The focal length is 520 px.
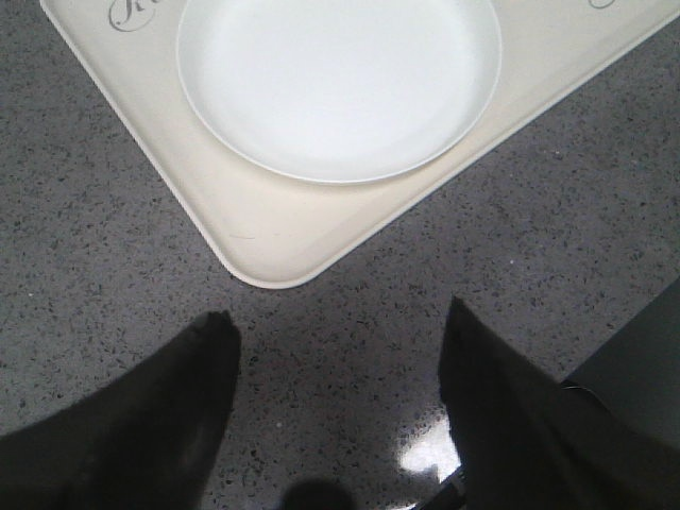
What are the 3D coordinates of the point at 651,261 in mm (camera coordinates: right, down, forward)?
(161, 16, 272)

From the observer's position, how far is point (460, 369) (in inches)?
4.27

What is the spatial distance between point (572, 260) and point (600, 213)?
33mm

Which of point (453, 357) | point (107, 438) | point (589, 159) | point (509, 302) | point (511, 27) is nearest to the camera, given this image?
point (107, 438)

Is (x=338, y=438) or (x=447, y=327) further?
(x=338, y=438)

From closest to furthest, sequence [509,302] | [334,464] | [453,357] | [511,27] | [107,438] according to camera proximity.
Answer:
1. [107,438]
2. [453,357]
3. [334,464]
4. [509,302]
5. [511,27]

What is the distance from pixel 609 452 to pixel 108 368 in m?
0.24

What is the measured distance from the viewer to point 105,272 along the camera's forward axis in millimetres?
271

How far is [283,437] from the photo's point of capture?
241 millimetres

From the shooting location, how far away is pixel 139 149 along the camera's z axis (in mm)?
297

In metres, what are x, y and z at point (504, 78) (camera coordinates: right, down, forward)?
(0.097, -0.092, 0.313)

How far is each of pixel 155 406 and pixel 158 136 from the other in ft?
0.80

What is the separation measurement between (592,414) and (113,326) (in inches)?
9.36

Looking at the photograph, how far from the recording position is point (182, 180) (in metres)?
0.29

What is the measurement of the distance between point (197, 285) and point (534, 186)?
189mm

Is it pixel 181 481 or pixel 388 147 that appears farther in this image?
pixel 388 147

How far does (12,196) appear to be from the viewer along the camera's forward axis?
28.7 centimetres

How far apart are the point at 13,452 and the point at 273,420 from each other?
0.618 ft

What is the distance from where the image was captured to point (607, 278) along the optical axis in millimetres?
268

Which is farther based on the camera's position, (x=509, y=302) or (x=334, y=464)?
(x=509, y=302)

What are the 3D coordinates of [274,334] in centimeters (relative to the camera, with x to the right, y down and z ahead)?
(-3.3, 5.1, 25.9)

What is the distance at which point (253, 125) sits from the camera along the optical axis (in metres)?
0.30

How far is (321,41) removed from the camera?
321 mm
